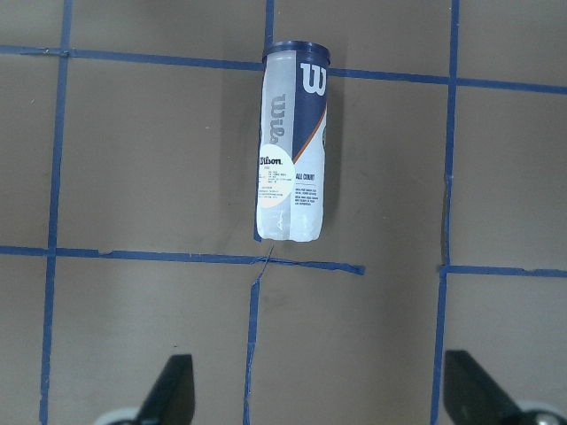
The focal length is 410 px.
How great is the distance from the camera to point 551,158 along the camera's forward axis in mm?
529

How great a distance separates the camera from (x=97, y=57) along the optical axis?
490 mm

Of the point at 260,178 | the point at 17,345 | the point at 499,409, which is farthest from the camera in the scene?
the point at 17,345

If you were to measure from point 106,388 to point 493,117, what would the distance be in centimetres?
58.6

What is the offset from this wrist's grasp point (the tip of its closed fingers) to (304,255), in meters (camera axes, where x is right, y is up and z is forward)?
(0.012, 0.006, 0.350)

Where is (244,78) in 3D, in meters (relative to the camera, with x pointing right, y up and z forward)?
(-0.050, 0.166, 0.503)

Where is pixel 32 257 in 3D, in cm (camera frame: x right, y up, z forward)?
(-29.9, -5.1, 48.7)

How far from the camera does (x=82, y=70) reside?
0.49 meters

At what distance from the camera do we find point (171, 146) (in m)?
0.50

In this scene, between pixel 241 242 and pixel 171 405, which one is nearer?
pixel 171 405

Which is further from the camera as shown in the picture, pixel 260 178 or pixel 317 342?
pixel 317 342

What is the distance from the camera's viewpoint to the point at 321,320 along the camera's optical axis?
0.51m

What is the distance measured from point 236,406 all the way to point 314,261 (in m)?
0.20

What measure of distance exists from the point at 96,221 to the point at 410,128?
15.81 inches

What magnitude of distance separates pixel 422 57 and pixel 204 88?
10.81 inches

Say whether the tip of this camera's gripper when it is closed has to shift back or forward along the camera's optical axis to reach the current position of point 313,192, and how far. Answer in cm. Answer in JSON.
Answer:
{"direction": "forward", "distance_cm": 28.3}

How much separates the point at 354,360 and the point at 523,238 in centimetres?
26.7

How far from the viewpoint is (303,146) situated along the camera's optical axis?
43.7cm

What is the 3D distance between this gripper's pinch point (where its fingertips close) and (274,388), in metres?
0.38

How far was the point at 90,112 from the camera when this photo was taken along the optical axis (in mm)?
490

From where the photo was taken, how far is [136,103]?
0.49 metres

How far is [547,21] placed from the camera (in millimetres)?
526

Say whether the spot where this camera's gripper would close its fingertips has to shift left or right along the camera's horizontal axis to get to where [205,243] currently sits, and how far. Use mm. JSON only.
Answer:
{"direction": "left", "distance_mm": 108}

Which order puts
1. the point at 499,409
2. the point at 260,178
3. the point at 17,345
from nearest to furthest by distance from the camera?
the point at 499,409 → the point at 260,178 → the point at 17,345

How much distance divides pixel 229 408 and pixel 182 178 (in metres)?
0.29

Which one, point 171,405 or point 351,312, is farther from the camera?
point 351,312

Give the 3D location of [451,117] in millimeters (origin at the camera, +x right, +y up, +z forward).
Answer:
(211, 122, 520)
